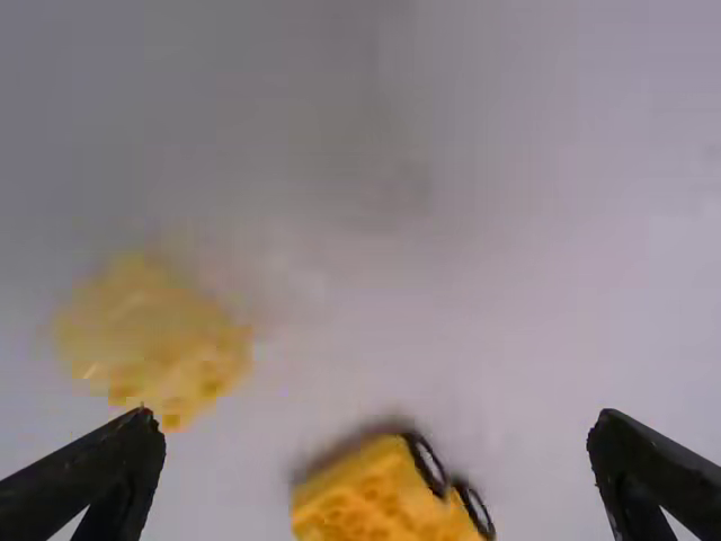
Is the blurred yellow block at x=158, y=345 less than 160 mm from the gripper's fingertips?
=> Yes.
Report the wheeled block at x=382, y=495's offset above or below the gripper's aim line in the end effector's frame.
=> Go 7.5 cm down.
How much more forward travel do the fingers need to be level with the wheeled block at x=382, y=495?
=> The wheeled block at x=382, y=495: 4.2 cm.
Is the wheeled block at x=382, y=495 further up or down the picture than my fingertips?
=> The wheeled block at x=382, y=495 is further down in the picture.
